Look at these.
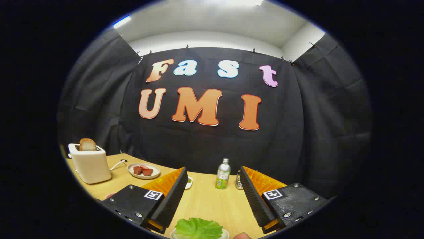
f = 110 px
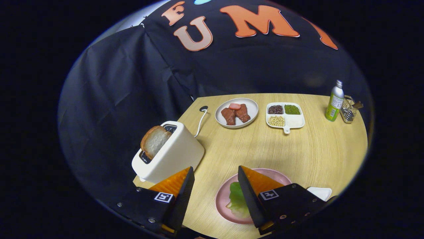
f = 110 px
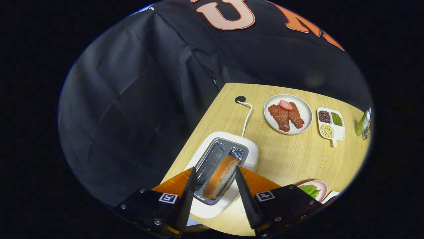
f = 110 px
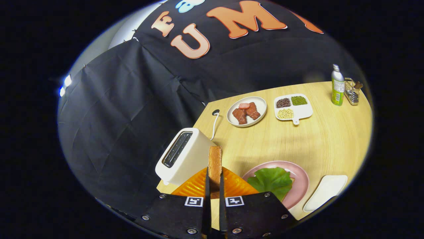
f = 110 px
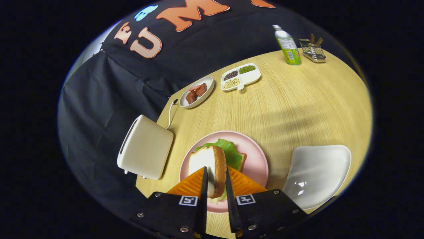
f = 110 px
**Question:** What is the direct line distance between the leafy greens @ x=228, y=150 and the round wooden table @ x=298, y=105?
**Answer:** Approximately 197 millimetres

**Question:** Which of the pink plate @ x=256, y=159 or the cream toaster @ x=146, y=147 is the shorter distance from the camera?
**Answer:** The pink plate

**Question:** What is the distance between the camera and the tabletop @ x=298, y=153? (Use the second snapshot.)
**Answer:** Approximately 256 millimetres

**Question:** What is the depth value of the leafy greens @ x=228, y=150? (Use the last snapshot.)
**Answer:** Approximately 214 millimetres

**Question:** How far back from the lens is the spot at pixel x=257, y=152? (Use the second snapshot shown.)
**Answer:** Approximately 323 millimetres

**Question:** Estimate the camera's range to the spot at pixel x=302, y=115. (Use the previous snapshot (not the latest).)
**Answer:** Approximately 303 millimetres

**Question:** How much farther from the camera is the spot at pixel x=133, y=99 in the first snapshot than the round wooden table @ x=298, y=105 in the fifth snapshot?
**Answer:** 711 millimetres

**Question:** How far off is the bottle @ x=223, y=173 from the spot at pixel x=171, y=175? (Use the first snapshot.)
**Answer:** Approximately 398 millimetres

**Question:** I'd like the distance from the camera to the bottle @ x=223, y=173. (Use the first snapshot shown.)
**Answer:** Approximately 448 millimetres

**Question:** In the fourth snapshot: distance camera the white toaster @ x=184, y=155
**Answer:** Approximately 278 millimetres

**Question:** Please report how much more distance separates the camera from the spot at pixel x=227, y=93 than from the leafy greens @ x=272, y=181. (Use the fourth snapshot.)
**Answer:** Approximately 708 millimetres

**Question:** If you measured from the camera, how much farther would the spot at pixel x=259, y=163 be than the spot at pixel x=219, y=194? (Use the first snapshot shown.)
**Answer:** Approximately 372 millimetres

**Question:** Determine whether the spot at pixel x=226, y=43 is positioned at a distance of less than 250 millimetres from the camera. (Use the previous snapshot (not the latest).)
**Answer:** Nope

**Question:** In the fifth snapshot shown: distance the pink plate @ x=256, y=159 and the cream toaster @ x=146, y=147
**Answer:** Approximately 315 millimetres

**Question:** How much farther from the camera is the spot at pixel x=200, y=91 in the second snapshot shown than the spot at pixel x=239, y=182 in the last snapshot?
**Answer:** 919 millimetres

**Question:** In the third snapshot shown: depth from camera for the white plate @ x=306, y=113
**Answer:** Approximately 322 millimetres

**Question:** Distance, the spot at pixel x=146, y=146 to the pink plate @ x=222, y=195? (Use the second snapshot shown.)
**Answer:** Approximately 246 millimetres

